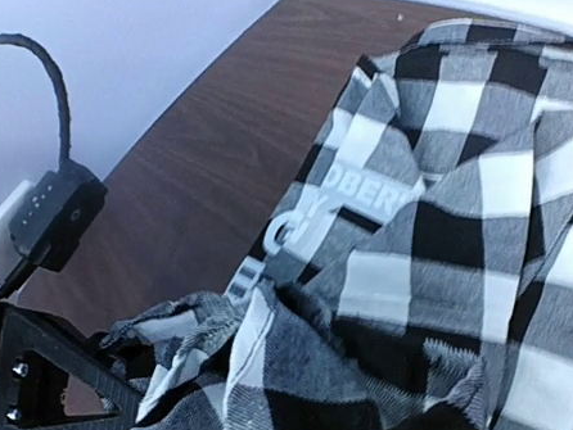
Input: I want to know how far point 423,406 is from the camera. Reply in plain English.
Output: From the viewpoint of this photo, point 423,406 is 186 millimetres away.
Input: Point 499,241 from point 68,9, distance? Reply in plain English.
Output: A string stretched from point 499,241 to point 68,9 would measure 490 millimetres.
Input: Tell me the distance between the camera and point 68,9. Reply in plain English.
Output: Point 68,9 lies at roughly 422 millimetres from the camera.
